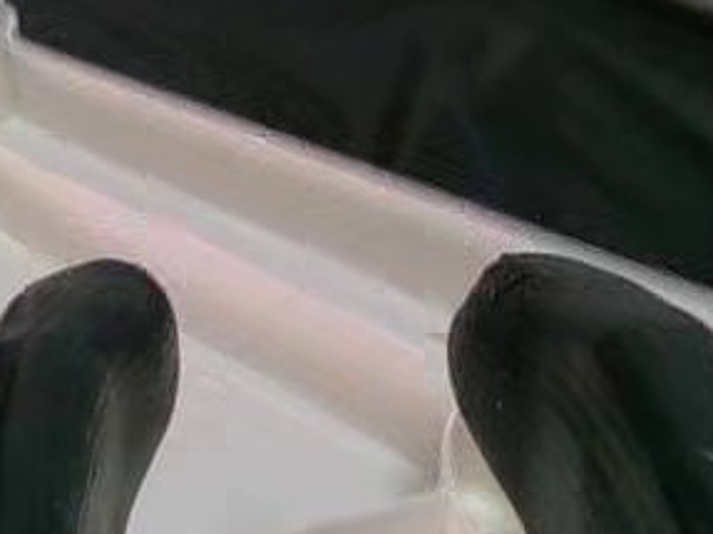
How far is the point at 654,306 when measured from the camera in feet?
0.278

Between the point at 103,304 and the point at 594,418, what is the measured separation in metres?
0.042

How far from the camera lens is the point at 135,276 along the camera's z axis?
96mm

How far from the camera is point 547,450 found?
3.20 inches

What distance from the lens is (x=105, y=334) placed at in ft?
0.270

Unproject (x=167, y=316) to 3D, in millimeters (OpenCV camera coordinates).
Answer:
(-18, 5, 96)

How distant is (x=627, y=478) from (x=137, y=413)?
1.52 inches

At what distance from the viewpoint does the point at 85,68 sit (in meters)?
0.344

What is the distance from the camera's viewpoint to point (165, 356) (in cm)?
9.3

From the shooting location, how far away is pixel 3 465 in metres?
0.063

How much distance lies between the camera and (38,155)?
0.344 meters

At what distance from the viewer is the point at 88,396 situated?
0.073 m

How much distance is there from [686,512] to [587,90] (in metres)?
0.422

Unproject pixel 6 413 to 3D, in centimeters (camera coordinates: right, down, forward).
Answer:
(-2.4, 1.0, 6.8)

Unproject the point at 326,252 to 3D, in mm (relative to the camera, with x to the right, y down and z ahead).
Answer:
(-10, -4, 304)
